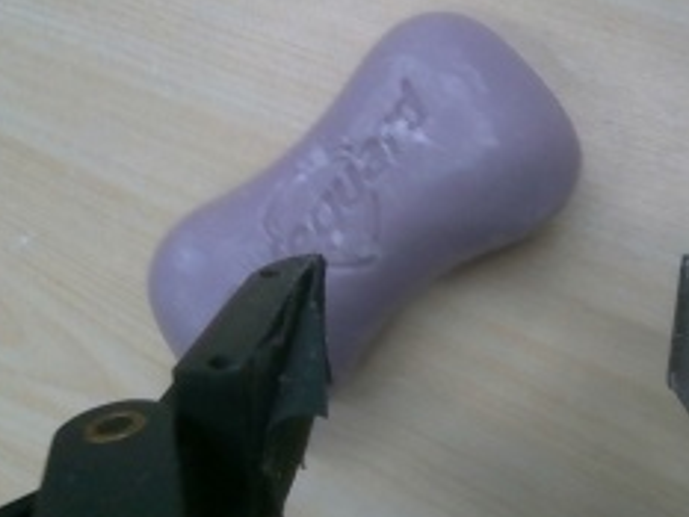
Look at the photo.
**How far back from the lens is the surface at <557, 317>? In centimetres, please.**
13.8 centimetres.

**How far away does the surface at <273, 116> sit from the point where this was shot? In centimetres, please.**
16.2 centimetres.

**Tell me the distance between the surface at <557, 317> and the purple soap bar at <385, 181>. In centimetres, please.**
5.0 centimetres.

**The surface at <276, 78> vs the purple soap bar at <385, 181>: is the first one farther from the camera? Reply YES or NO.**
YES.

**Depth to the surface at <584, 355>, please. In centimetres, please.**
13.5 centimetres.

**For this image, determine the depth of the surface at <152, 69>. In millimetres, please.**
174 millimetres.

